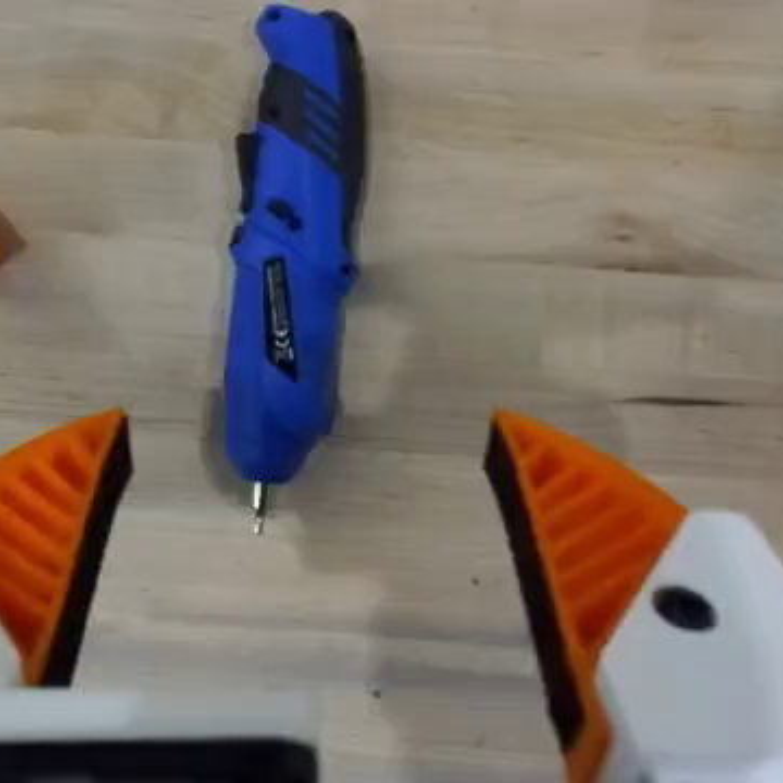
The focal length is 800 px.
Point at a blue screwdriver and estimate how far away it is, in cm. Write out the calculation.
Position in the image: (303, 153)
Edges: (236, 267), (355, 275)
Size in pixels = sqrt((355 - 236)**2 + (275 - 267)**2) = 119 px
Actual size ~ 5.2 cm
Distance = focal length * actual size / size in pixels = 800 * 5.2 / 119 = 35.0 cm
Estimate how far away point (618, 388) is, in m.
0.371
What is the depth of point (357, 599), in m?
0.380
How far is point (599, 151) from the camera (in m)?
0.365
